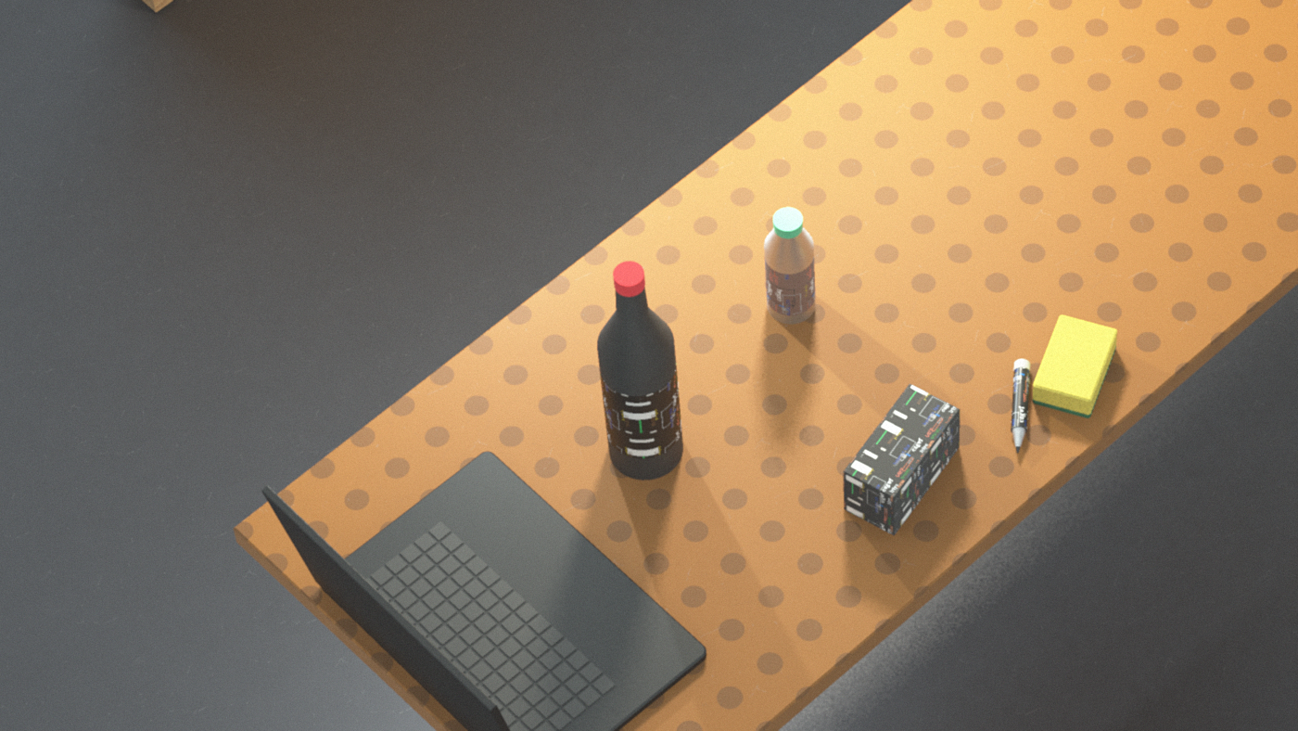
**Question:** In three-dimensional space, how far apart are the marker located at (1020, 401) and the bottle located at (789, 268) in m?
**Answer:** approx 0.27 m

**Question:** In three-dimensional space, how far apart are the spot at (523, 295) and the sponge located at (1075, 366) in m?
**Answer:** approx 1.18 m

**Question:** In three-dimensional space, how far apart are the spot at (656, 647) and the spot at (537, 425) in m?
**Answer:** approx 0.30 m

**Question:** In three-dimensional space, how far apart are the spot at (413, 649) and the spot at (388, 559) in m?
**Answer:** approx 0.23 m

